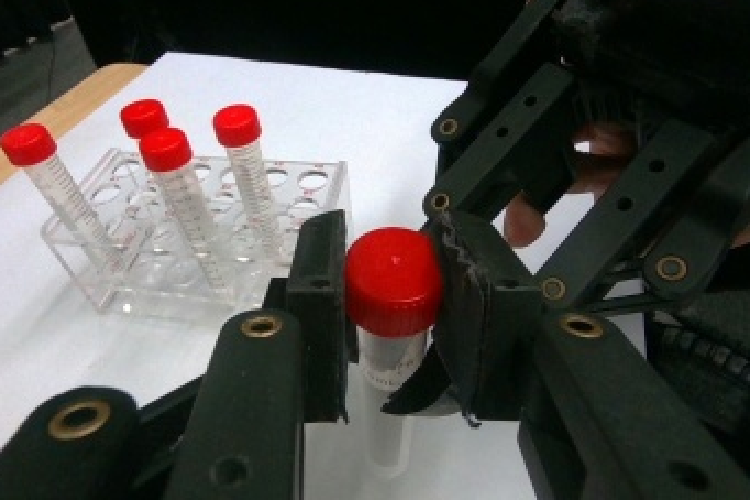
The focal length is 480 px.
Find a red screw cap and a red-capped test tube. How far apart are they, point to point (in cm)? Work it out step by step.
Red screw cap: pixel (390, 267), depth ≈ 8.4 cm
Red-capped test tube: pixel (236, 122), depth ≈ 21.7 cm
Gap across the image ≈ 8.2 cm
Depth gap = 21.7 - 8.4 = 13.3 cm
Straight-line distance = √(gap across the image² + depth gap²) = √(8.2² + 13.3²) = 15.6 cm
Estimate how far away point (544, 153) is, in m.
0.134
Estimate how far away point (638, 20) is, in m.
0.110
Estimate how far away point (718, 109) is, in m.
0.099
